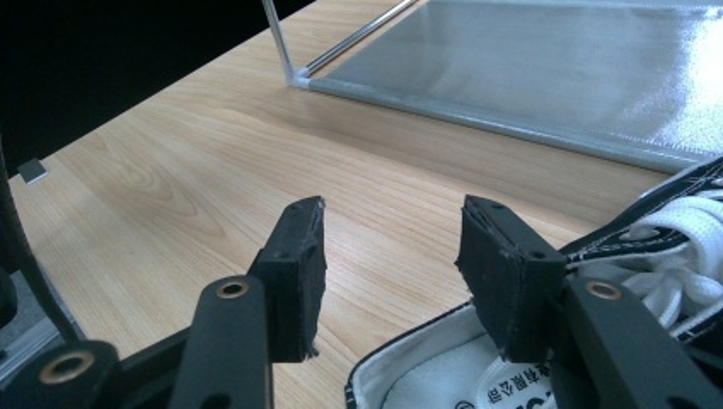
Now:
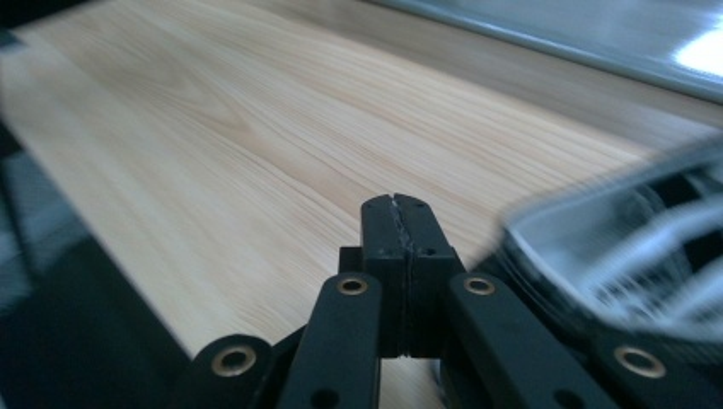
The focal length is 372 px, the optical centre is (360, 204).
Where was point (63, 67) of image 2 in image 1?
[75, 187]
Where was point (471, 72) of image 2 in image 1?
[423, 159]
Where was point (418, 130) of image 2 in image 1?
[374, 224]
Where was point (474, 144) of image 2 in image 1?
[424, 233]
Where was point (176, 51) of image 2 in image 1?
[169, 163]
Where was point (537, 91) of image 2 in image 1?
[482, 173]
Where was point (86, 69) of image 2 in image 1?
[93, 187]
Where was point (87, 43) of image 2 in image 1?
[96, 162]
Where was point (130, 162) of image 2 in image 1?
[124, 278]
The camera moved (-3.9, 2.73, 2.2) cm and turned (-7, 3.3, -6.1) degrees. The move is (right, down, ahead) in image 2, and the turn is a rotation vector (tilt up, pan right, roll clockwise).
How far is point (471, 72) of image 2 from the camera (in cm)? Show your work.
Match in image 1: (423, 159)
Lens distortion: small
Without the rotation = (423, 159) rotated by (7, -3.3, 6.1) degrees = (409, 119)
Parallax in x = 409 - 471 = -62 px
Pixels from centre = 409 - 360 = 49 px
Depth = (focal length × move right - pixels from centre × move ahead) / parallax = (372 × (-3.9) - 49 × 2.2) / (-62) = (-1450.8 - 107.8) / (-62) = -1558.6 / (-62) = 25.1 cm
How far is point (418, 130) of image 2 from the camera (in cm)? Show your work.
Match in image 1: (374, 224)
Lens distortion: small
Without the rotation = (374, 224) rotated by (7, -3.3, 6.1) degrees = (353, 179)
Parallax in x = 353 - 418 = -65 px
Pixels from centre = 353 - 360 = -7 px
Depth = (focal length × move right - pixels from centre × move ahead) / parallax = (372 × (-3.9) - (-7) × 2.2) / (-65) = (-1450.8 - (-15.4)) / (-65) = -1435.4 / (-65) = 22.1 cm
